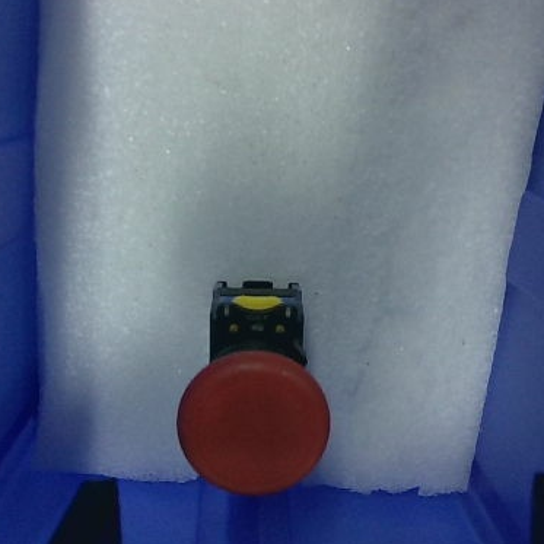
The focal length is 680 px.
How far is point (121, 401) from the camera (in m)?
0.244
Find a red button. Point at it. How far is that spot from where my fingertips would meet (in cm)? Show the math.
Where the fingertips would meet: at (320, 494), depth: about 16.0 cm
Red button: at (253, 420), depth: about 16.4 cm
Ahead = object depth - fingertip depth = 16.4 - 16.0 = 0.4 cm
Right of the fingertips: about -1.6 cm
Down from the fingertips: about -1.6 cm
Total distance = sqrt(ahead^2 + right^2 + down^2) = sqrt(0.4^2 + (-1.6)^2 + (-1.6)^2) = 2.3 cm
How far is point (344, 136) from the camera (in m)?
0.224
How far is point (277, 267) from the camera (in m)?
0.234
